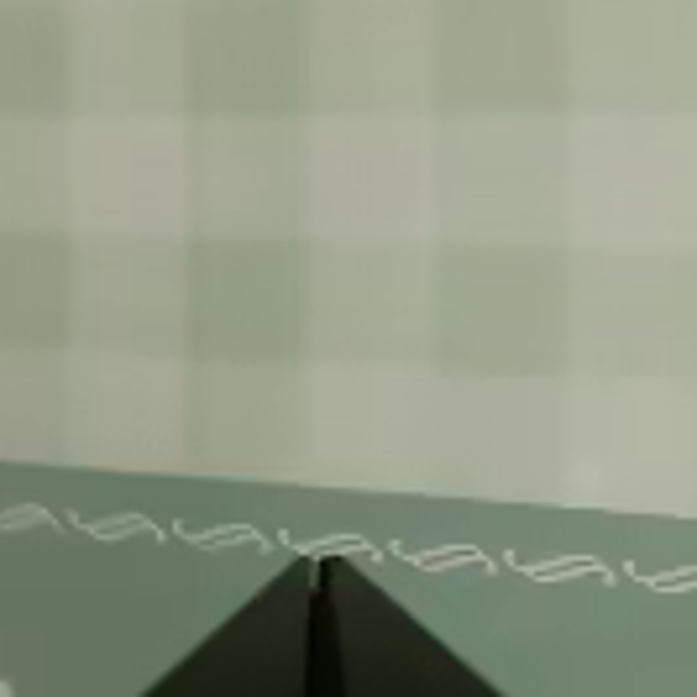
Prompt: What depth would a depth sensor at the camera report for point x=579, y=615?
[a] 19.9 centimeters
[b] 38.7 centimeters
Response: b

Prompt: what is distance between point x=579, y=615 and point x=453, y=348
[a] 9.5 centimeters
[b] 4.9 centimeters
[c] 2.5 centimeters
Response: a

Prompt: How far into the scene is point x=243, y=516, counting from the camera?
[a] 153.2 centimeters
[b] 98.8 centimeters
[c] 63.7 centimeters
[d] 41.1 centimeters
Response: d

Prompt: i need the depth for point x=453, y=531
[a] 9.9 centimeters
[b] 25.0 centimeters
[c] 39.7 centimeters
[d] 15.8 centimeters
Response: c

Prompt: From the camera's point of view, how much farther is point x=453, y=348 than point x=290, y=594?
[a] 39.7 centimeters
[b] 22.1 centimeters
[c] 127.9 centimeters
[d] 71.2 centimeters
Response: b

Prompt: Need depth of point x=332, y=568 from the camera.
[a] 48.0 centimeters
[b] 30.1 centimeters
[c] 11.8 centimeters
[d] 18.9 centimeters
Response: d

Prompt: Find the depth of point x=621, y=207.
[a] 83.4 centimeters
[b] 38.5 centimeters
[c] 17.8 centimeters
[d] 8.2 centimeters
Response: b

